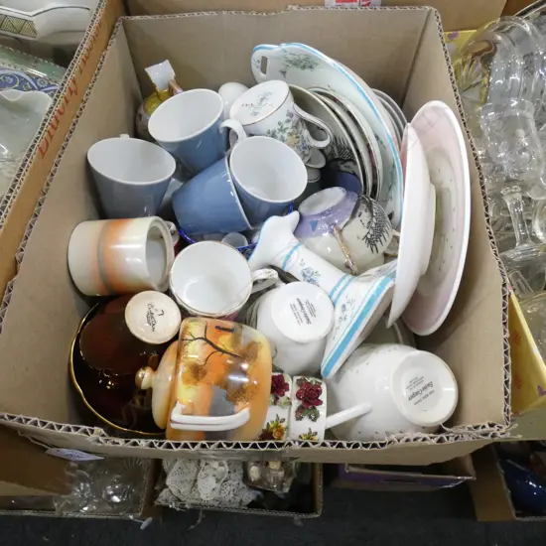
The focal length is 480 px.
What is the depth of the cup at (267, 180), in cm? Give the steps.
Edges: (249, 136), (284, 214)
Real span: about 9.5 cm
Apparent span = sqrt((284 - 249)^2 + (214 - 136)^2) = 85 px
Distance from the camera = focal length * real span / apparent span = 480 * 9.5 / 85 = 53.6 cm
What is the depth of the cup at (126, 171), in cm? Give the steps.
Edges: (87, 163), (176, 163)
Real span: about 9.4 cm
Apparent span = 176 - 87 = 89 px
Distance from the camera = focal length * real span / apparent span = 480 * 9.4 / 89 = 50.7 cm
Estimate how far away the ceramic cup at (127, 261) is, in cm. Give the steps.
Edges: (67, 256), (174, 256)
Real span: about 11.0 cm
Apparent span = 174 - 67 = 107 px
Distance from the camera = focal length * real span / apparent span = 480 * 11.0 / 107 = 49.3 cm
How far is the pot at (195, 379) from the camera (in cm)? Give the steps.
Edges: (135, 379), (271, 379)
Real span: about 11.7 cm
Apparent span = 271 - 135 = 136 px
Distance from the camera = focal length * real span / apparent span = 480 * 11.7 / 136 = 41.3 cm
